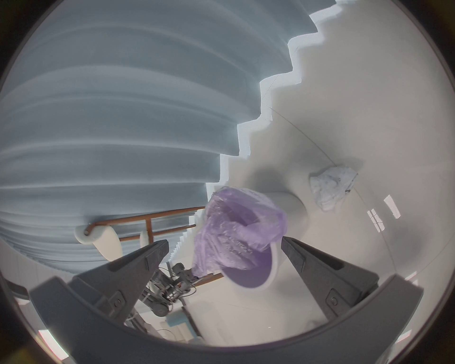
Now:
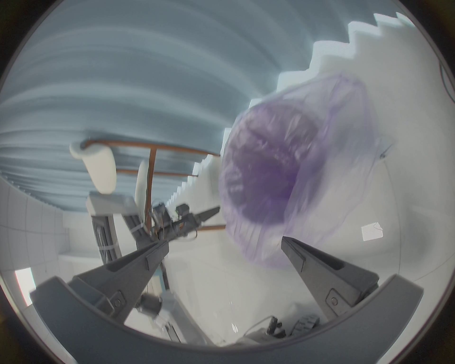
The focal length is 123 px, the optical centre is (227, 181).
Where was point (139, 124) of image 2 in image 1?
[129, 202]
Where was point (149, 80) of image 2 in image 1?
[126, 169]
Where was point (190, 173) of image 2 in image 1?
[188, 224]
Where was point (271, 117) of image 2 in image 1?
[228, 203]
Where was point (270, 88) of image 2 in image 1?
[232, 141]
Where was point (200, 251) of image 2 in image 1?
[217, 293]
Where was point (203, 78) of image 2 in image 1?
[171, 152]
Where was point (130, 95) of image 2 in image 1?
[114, 178]
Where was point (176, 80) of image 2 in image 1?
[149, 162]
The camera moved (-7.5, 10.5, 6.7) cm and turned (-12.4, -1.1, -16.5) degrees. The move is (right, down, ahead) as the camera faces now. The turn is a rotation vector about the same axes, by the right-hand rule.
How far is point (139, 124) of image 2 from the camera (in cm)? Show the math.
Same point in image 1: (129, 202)
Lens distortion: too large to triangulate
Depth ≈ 42.7 cm
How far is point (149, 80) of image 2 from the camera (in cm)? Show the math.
Same point in image 1: (126, 169)
Lens distortion: too large to triangulate
Depth ≈ 28.8 cm
